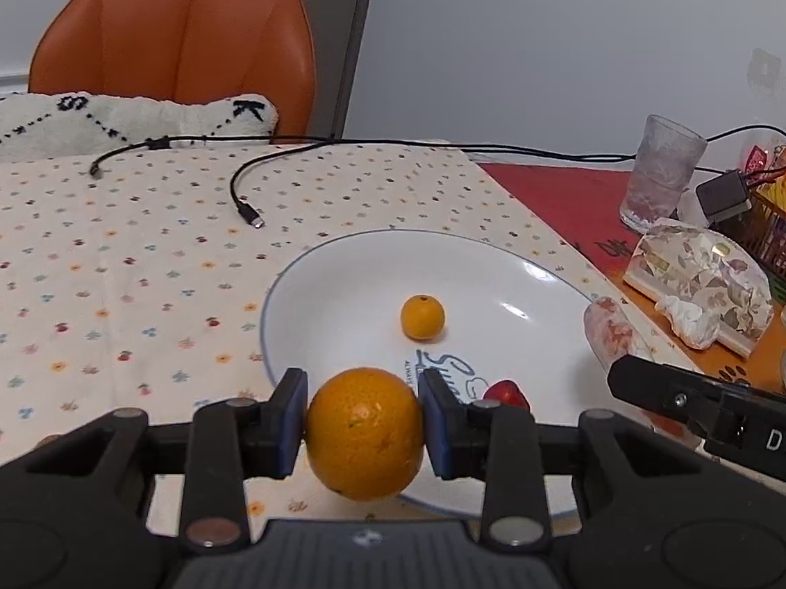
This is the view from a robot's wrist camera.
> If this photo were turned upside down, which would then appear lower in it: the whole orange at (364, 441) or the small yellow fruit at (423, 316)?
the small yellow fruit
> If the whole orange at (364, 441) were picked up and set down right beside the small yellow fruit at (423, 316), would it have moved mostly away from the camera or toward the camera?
away from the camera
